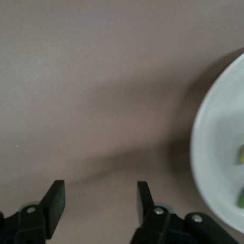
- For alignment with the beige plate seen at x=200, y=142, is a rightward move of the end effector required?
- yes
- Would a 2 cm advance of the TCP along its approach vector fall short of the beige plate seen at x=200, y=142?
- yes
